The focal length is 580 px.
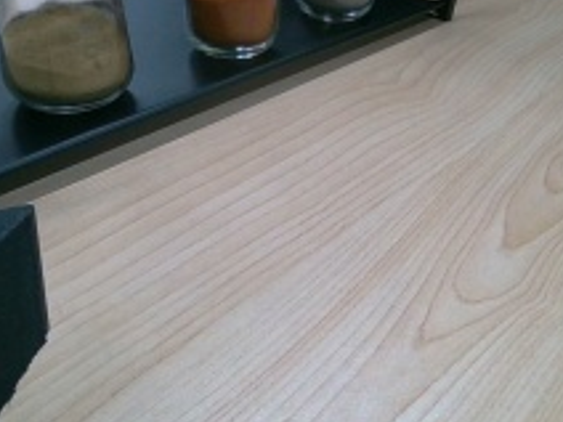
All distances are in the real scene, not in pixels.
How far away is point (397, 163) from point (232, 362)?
6.31 inches

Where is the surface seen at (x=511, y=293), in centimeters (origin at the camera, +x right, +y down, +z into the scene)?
(9.4, 3.4, 24.3)

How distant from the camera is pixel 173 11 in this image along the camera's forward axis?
449 mm

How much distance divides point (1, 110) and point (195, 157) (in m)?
0.116

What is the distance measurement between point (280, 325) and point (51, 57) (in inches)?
7.13

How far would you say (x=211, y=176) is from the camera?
29.4cm

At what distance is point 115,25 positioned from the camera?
30.2 cm

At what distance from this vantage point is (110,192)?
0.907ft

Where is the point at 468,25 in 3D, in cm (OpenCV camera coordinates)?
(16.0, -16.0, 49.8)

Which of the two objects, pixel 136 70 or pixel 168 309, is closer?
pixel 168 309

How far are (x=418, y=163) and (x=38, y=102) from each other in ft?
0.682

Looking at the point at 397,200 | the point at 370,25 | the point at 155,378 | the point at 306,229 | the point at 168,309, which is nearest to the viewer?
the point at 155,378

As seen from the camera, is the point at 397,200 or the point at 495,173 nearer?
the point at 397,200

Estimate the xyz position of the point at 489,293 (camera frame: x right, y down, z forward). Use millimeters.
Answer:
(85, 33, 242)

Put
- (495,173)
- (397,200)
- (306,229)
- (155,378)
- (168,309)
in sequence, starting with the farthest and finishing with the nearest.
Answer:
(495,173), (397,200), (306,229), (168,309), (155,378)

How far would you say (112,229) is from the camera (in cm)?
25.5

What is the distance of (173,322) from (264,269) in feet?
0.150

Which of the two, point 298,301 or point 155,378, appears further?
point 298,301

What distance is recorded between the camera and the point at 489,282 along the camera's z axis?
247 mm

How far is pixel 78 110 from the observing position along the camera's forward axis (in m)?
0.307

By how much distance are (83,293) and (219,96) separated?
0.532ft

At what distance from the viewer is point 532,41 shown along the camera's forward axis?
0.479 metres

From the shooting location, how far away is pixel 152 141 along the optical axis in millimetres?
316
